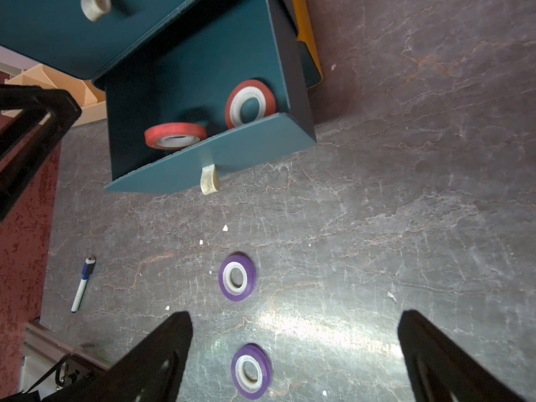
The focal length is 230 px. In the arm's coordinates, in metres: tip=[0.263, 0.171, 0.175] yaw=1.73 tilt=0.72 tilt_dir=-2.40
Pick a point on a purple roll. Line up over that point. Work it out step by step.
Purple roll: pixel (252, 388)
Where the gripper would land: (358, 265)
Gap right in the picture: about -0.129 m
Gap up in the picture: about -0.144 m
Picture right, in the arm's axes = (cos(yaw), sin(yaw)) = (cos(1.73), sin(1.73)) = (-0.159, 0.987)
Picture up, in the arm's axes = (-sin(yaw), cos(yaw)) = (-0.987, -0.159)
Move = gap right * picture right + gap up * picture up = -0.129 * (-0.159, 0.987) + (-0.144) * (-0.987, -0.159) = (0.163, -0.104) m
New position = tip + move = (0.263, 0.171) + (0.163, -0.104) = (0.426, 0.067) m
Length of the move = sqrt(0.163^2 + (-0.104)^2) = 0.193 m
Lined up to begin with (within 0.02 m)? 0.193 >= 0.02, so no
